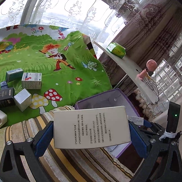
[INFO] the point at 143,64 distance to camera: 1204 mm
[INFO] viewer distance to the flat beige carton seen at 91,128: 94 mm
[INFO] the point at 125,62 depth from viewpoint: 660 mm
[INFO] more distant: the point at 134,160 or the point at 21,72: the point at 134,160
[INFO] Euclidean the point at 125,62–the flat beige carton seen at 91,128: 697 mm
